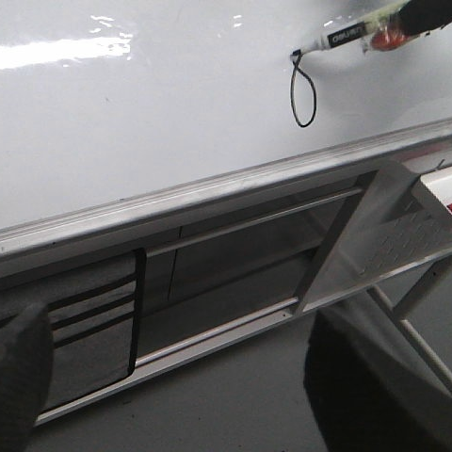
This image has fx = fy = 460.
Q1. Determine the left-right offset of the whiteboard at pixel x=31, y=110 from the fingertips. (Unit: cm)
A1. left 10

Q2. Would a 50 cm advance of the TCP along its approach vector fall short of the whiteboard? (Y/N)
A2. N.

Q3. Gripper vs the whiteboard in the camera picture: move up or move down to point straight at it?
A3. up

